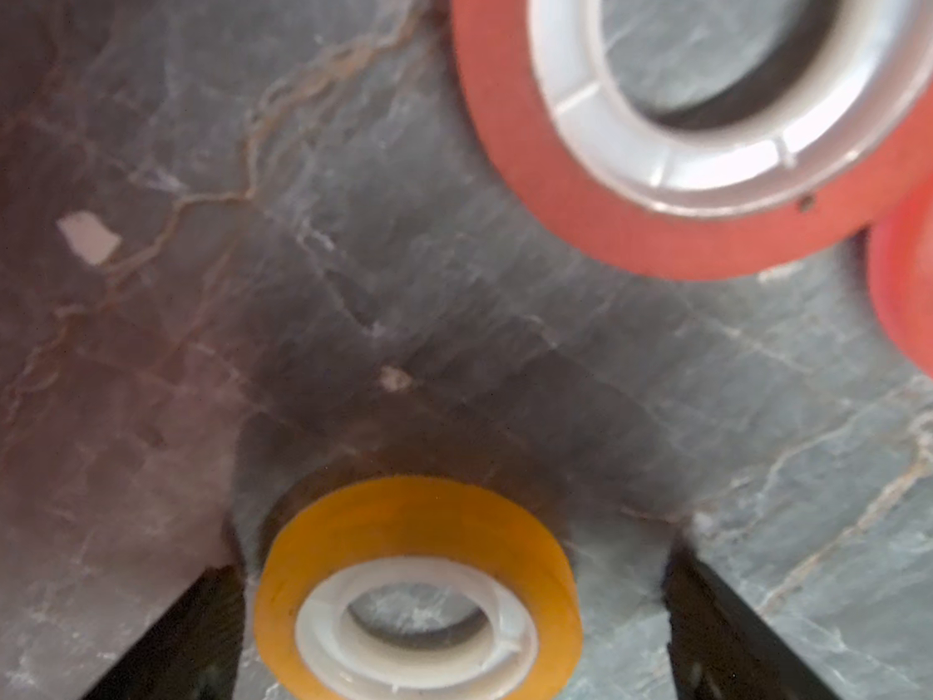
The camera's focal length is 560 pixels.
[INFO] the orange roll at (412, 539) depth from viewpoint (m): 0.08
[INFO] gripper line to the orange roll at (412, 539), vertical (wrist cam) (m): up 0.02
